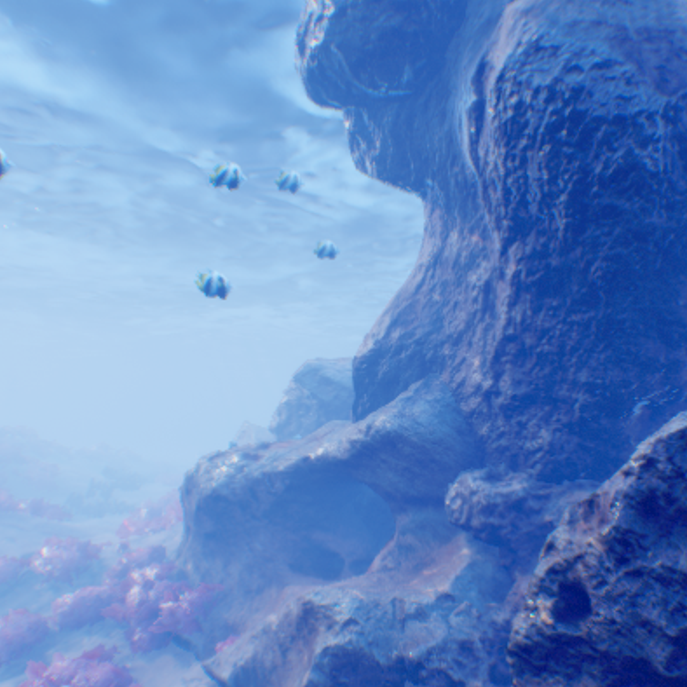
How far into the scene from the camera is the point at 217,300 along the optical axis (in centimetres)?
4479

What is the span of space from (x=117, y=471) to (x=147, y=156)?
21038 millimetres

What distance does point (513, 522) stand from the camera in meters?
7.56

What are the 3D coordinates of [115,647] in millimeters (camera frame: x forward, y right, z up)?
(10180, -4115, -5597)

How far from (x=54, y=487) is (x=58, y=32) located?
65.0 feet

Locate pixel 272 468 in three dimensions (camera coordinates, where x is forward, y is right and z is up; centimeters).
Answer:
(1115, -136, -253)

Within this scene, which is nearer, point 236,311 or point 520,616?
point 520,616

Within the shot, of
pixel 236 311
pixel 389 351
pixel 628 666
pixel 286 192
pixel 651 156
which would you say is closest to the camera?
pixel 628 666

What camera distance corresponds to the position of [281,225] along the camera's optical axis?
27504mm

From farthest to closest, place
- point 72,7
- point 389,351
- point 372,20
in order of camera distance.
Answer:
point 72,7
point 389,351
point 372,20

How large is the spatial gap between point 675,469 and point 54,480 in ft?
93.6

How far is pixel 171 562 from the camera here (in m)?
12.0

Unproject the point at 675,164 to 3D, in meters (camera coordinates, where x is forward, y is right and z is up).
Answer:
(5.80, 3.55, 1.88)

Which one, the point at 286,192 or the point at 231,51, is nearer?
the point at 231,51

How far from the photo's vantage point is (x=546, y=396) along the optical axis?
299 inches

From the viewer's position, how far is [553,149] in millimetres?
6169

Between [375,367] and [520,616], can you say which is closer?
[520,616]

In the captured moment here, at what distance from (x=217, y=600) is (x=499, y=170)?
9119 mm

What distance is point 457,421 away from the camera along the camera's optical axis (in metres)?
9.09

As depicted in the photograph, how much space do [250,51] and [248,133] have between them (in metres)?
4.13

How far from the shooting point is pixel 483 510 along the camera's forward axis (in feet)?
25.4

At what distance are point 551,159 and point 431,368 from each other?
4766 mm

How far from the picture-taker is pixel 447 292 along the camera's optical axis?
10112 mm
